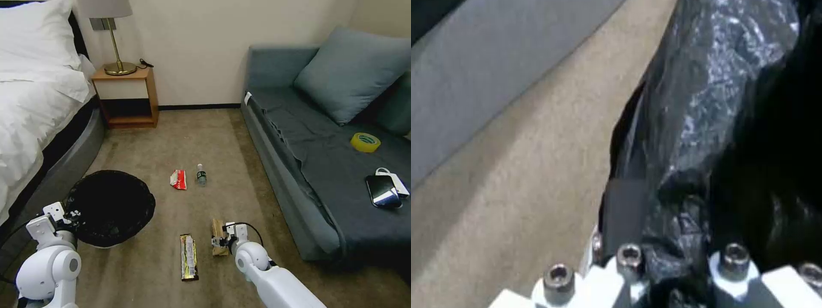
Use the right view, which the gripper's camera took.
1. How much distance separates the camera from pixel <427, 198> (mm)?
554 millimetres
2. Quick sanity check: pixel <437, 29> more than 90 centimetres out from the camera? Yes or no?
no
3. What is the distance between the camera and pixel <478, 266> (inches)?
19.8 inches
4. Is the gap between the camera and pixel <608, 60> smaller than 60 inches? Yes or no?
yes
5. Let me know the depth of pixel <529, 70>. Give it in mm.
659 millimetres
